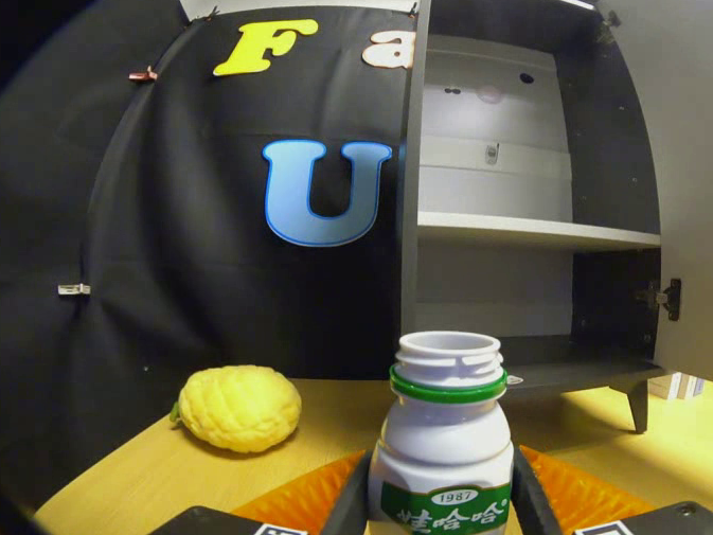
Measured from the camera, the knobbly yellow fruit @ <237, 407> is 40.7 cm away.
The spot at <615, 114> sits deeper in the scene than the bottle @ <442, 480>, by 33.7 cm.
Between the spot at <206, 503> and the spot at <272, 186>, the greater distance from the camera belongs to the spot at <272, 186>.
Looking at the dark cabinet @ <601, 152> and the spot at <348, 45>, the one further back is the spot at <348, 45>.
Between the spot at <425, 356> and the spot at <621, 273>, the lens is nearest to the spot at <425, 356>.
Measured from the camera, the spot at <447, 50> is 64.5 cm away.
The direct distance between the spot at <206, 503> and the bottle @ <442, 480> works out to 37.8 cm.
